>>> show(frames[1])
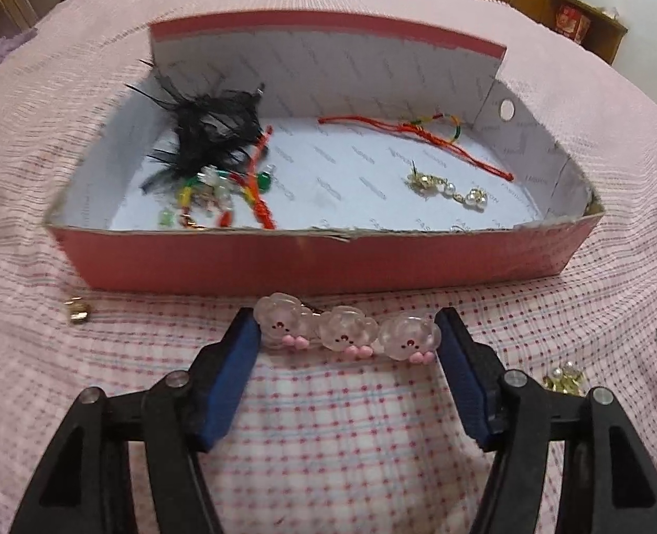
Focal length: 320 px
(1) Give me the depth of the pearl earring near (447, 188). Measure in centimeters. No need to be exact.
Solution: 19 cm
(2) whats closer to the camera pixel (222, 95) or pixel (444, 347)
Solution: pixel (444, 347)
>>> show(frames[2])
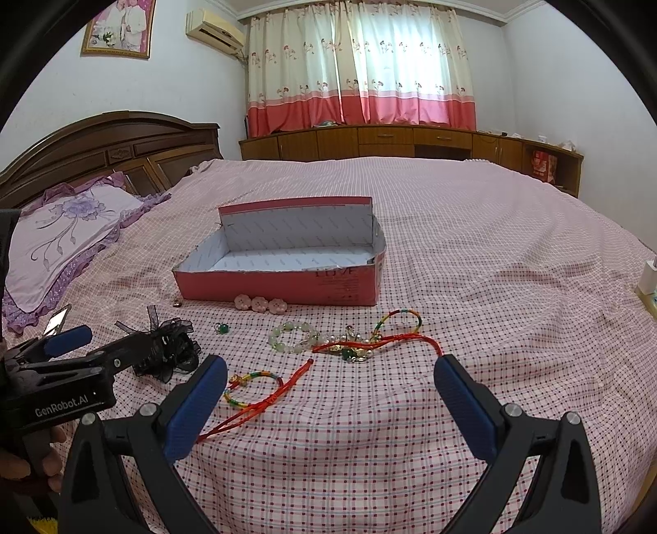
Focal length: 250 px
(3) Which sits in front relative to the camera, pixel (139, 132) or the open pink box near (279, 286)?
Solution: the open pink box near (279, 286)
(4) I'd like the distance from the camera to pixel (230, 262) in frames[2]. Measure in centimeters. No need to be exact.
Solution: 41 cm
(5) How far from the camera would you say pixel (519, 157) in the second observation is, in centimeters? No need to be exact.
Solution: 157 cm
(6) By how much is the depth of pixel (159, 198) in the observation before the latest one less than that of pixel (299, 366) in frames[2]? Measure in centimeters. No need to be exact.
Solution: 4 cm
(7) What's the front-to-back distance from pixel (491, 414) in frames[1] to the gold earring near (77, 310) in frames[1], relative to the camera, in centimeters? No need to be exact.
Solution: 6 cm
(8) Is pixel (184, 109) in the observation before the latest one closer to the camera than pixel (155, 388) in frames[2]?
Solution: yes
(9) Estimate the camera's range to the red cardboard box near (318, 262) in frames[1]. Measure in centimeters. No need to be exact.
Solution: 12 cm
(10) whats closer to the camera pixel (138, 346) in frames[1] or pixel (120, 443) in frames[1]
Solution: pixel (120, 443) in frames[1]
